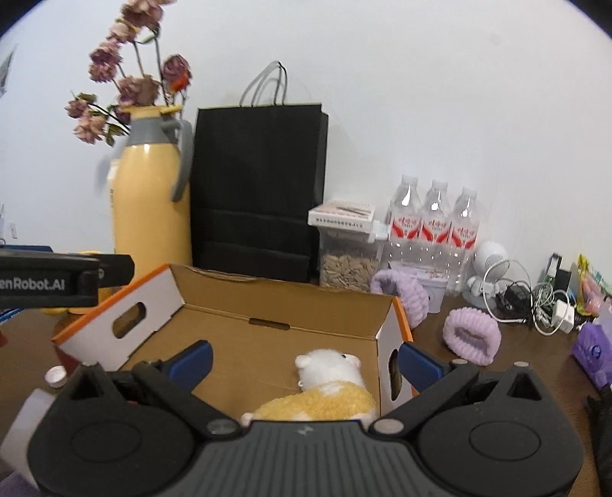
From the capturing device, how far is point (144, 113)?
1.112ft

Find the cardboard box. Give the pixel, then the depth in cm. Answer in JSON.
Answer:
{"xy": [275, 302], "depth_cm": 38.4}

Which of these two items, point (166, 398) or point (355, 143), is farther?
point (355, 143)

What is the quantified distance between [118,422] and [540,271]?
2.545 ft

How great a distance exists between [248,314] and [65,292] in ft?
1.020

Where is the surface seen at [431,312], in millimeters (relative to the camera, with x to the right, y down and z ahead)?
(224, 66, 473)

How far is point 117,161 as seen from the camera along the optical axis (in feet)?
1.541

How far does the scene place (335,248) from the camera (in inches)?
18.81

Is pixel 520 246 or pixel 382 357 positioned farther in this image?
pixel 520 246

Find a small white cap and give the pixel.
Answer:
(56, 375)

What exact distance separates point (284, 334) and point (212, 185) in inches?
12.68

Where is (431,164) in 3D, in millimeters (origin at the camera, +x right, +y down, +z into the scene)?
(252, -225, 504)

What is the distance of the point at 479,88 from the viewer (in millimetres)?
415

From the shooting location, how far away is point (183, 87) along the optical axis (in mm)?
336

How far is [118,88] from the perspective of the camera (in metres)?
0.347

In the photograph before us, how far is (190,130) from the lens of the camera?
350mm

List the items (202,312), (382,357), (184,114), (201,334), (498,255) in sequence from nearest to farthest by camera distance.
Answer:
(382,357)
(201,334)
(202,312)
(498,255)
(184,114)

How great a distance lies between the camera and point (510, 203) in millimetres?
489

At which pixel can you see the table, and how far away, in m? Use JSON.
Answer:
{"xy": [432, 344], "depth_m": 0.382}

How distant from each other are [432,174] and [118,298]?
0.578 meters
